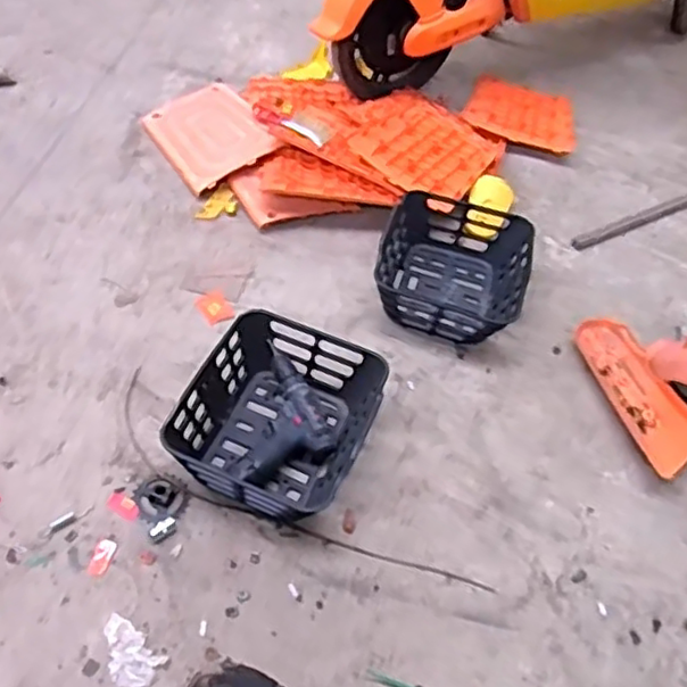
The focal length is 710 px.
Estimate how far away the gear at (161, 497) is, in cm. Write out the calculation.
Edge pixels: (134, 498), (188, 498)
True size ~ 8.6 cm
Size in the image = 188 - 134 = 54 px
Distance = focal length * true size / size in the image = 710 * 8.6 / 54 = 113.1 cm
